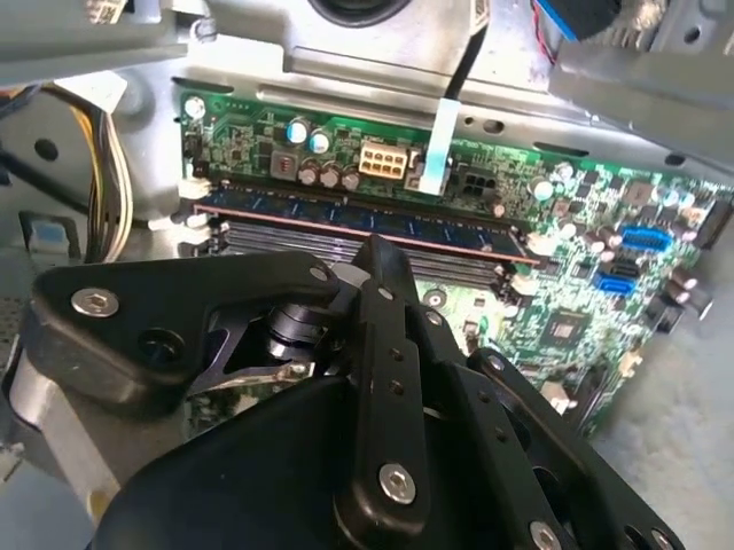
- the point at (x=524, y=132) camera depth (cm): 20
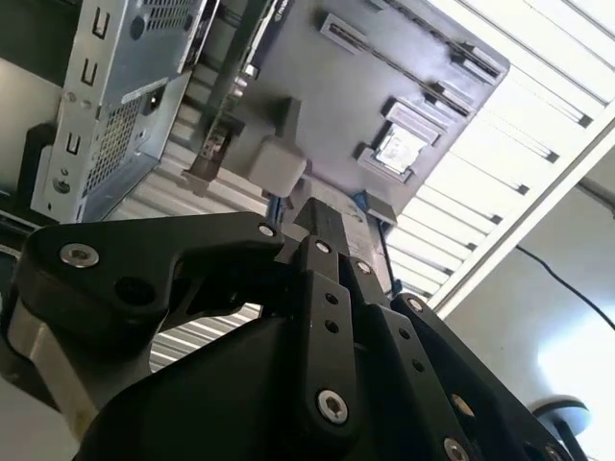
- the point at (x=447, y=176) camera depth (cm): 38
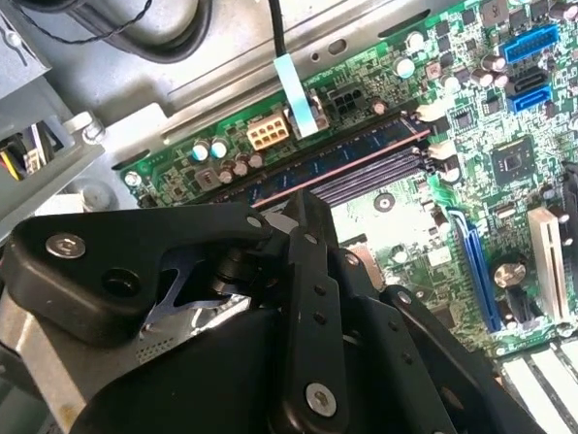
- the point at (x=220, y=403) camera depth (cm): 6
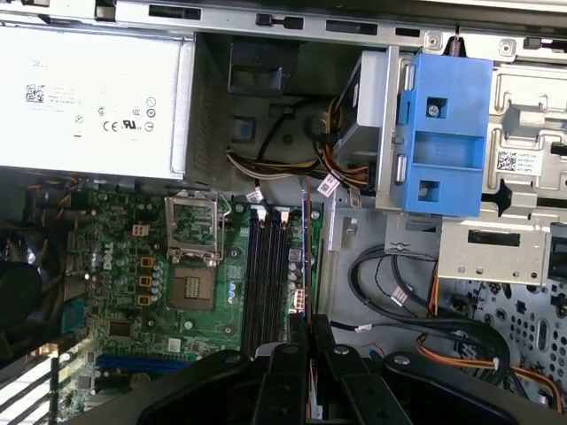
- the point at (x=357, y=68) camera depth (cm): 20
